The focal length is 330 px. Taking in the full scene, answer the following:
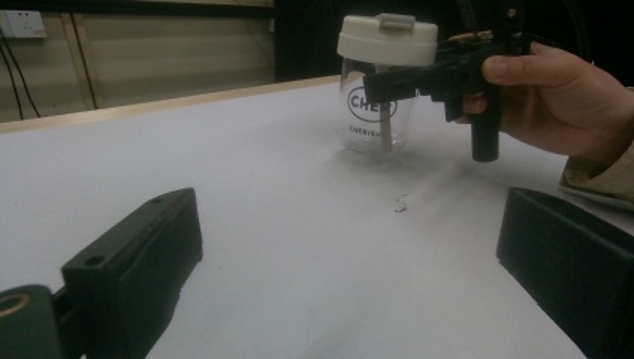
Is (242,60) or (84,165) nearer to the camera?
(84,165)

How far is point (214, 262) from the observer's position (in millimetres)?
195

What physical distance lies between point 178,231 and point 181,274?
1.1cm

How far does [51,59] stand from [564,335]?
1559 mm

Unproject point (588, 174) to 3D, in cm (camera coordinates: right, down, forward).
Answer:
(23.6, -0.5, 28.0)

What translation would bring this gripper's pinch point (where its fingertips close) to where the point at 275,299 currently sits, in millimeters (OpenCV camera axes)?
(-32, 58, 62)

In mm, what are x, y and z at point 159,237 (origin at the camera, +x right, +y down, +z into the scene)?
(-35, 13, 71)

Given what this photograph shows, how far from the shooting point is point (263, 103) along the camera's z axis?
1.495 feet

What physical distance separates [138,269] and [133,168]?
250 mm

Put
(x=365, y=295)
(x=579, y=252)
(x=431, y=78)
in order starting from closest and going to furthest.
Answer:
1. (x=579, y=252)
2. (x=365, y=295)
3. (x=431, y=78)

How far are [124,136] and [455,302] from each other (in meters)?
0.33

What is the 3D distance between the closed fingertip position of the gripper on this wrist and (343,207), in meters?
0.15

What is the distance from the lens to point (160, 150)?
1.026ft

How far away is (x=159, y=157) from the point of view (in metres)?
0.30

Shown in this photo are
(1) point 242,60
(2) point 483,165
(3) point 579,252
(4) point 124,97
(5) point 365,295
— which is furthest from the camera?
(1) point 242,60

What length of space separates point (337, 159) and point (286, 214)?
0.356ft

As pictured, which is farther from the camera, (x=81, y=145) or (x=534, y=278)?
(x=81, y=145)

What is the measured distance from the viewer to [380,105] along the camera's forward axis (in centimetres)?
27.5

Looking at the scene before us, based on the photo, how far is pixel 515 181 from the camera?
32.3 centimetres

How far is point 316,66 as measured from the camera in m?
1.44

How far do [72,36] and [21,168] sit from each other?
123.4 centimetres

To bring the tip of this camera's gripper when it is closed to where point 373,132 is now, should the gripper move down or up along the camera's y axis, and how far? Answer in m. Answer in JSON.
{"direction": "up", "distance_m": 0.050}

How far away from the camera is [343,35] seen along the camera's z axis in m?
0.27

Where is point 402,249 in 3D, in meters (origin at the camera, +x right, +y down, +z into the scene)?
(0.058, 0.047, 0.221)

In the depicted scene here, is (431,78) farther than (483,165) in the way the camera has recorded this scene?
No

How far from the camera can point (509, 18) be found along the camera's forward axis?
9.35 inches

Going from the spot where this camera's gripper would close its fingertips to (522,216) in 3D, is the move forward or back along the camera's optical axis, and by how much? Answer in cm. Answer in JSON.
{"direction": "back", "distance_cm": 2.8}
